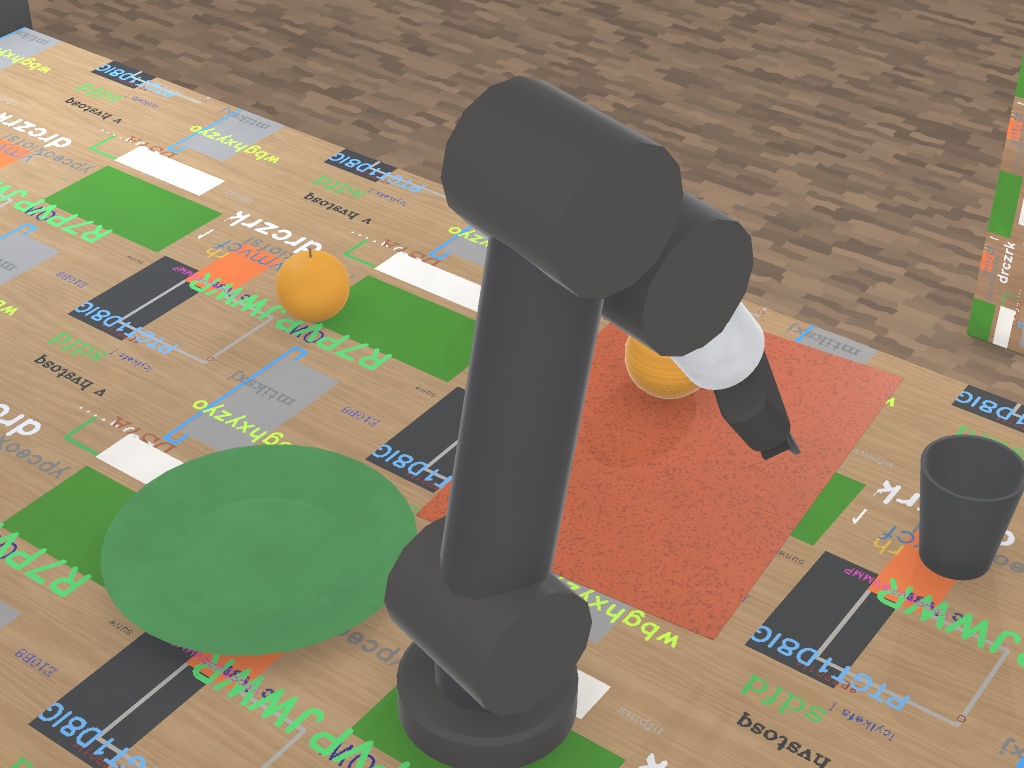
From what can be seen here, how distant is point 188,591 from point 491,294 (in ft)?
1.424

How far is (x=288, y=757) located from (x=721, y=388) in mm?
403

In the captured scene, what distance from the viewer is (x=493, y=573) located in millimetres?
1110

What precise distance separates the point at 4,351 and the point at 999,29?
2.810 m

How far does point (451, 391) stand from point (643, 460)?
19.5cm

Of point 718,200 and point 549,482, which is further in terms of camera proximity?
point 718,200

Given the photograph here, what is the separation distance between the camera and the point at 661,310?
1.073 meters

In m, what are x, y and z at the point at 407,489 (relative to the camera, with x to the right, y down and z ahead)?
(-0.088, 0.089, 1.425)

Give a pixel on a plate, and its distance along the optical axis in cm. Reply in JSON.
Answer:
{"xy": [256, 549], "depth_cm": 135.7}

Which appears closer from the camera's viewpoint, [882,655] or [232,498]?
[882,655]

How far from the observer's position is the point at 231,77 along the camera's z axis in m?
3.564

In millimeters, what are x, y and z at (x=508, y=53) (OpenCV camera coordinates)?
(-8, -718, 3667)

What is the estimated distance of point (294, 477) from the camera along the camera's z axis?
142.0cm

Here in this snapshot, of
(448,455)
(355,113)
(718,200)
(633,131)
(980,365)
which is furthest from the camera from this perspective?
(355,113)

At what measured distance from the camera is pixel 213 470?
4.660ft

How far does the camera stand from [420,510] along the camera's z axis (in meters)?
1.402

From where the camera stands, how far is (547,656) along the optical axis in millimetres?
1148

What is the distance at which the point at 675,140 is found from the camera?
11.004 feet
